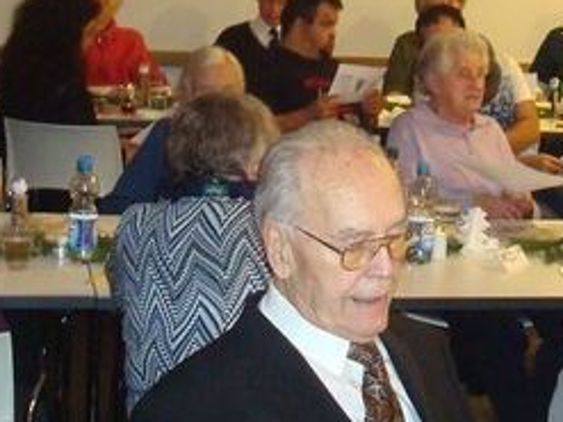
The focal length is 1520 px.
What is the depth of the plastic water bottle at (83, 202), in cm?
420.3
